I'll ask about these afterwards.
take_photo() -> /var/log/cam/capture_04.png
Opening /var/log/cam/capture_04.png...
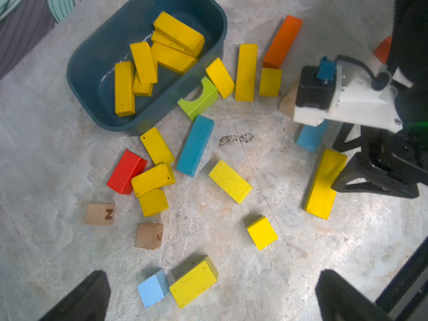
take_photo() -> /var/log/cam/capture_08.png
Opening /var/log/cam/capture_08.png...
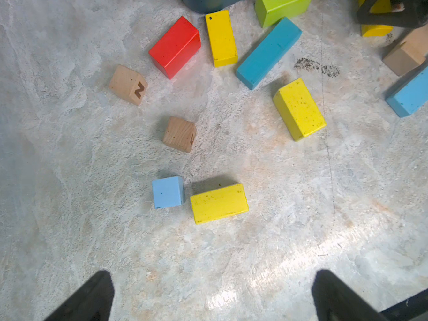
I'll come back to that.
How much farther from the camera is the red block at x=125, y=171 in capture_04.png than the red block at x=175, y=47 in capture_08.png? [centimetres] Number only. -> 7.3
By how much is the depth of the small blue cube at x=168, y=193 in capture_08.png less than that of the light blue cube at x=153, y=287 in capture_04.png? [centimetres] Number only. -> 5.2
